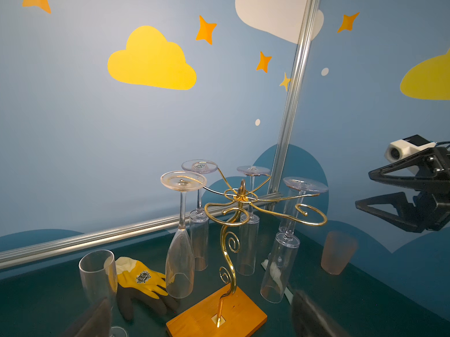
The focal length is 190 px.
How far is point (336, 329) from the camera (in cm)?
6.9
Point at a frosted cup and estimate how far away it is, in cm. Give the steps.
Pixel: (340, 245)
Endpoints: (327, 272), (346, 234)
Apparent size = √((346 - 327)² + (272 - 234)²) = 42 px
Real size ≈ 13.1 cm
Distance = focal length × real size / apparent size = 190 × 13.1 / 42 = 59.3 cm
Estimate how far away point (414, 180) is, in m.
0.258
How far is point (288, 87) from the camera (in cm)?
81.0
